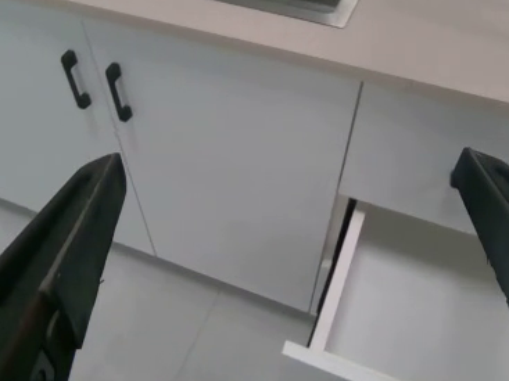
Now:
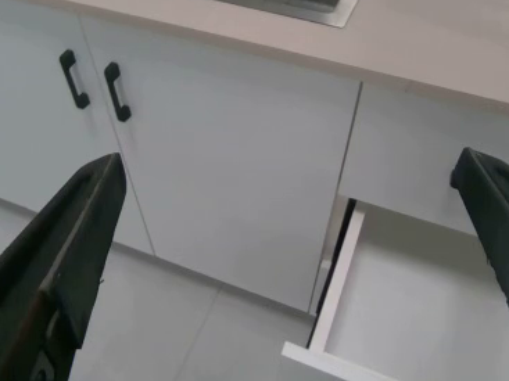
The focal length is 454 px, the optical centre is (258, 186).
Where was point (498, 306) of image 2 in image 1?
[498, 307]
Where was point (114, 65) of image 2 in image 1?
[115, 66]
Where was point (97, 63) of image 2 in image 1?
[99, 63]
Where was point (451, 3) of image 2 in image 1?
[451, 3]
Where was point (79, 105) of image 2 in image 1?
[80, 106]
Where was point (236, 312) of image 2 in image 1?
[236, 312]
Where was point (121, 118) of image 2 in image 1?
[122, 118]
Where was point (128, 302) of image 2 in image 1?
[128, 303]
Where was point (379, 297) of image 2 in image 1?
[379, 296]
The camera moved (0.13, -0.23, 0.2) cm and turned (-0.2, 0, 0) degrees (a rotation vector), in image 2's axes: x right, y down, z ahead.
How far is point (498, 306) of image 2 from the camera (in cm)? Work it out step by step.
Match in image 1: (498, 307)
Lens distortion: small
With the camera's turn undone = (498, 307) rotated by (0.2, 0, 0) degrees = (498, 305)
Shift in y = 305 - 306 = -1 px, too small to triangulate
Depth: about 76.7 cm
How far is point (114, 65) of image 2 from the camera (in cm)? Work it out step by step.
Match in image 1: (115, 66)
Lens distortion: small
With the camera's turn undone = (115, 66) rotated by (0.2, 0, 0) degrees = (115, 64)
Shift in x = 115 - 114 = 1 px, too small to triangulate
Depth: about 64.1 cm
